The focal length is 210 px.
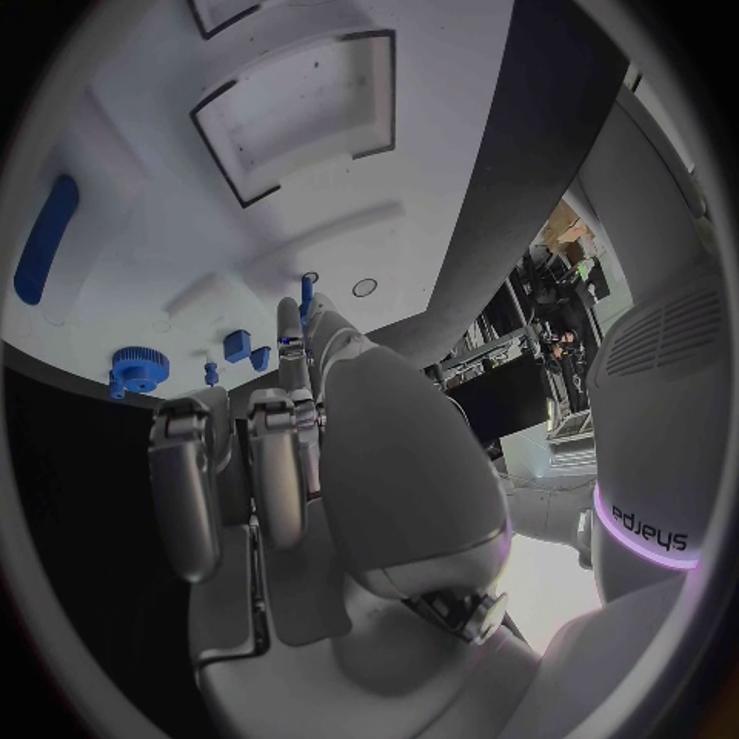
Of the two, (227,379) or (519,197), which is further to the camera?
(227,379)

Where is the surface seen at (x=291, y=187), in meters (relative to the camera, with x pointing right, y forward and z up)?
(-0.036, 0.085, 0.073)

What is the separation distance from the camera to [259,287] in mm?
133

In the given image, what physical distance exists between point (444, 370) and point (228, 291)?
1.129m

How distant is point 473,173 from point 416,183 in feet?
0.156

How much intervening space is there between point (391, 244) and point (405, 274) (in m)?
0.046

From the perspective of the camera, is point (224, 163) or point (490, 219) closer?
point (224, 163)

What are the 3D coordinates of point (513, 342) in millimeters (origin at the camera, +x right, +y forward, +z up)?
(965, 1128, 138)

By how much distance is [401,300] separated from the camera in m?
0.230

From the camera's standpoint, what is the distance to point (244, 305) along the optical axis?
0.142 metres

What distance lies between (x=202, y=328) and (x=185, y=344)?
0.029 m

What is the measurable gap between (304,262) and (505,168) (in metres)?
0.160

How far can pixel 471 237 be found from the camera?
6.73 inches

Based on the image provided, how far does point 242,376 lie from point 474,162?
1.016ft

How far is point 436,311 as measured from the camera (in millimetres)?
303

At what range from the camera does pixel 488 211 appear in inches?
5.65

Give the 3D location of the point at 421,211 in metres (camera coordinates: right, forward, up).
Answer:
(0.040, 0.125, 0.088)

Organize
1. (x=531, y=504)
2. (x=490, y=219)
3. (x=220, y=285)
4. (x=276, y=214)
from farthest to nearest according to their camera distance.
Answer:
(x=531, y=504), (x=490, y=219), (x=220, y=285), (x=276, y=214)

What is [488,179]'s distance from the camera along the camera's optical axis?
0.112 metres

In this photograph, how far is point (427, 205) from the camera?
122 mm

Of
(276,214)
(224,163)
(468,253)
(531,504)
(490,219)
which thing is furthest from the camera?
(531,504)

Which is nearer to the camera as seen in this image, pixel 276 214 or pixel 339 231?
pixel 276 214

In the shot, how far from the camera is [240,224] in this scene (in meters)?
0.090
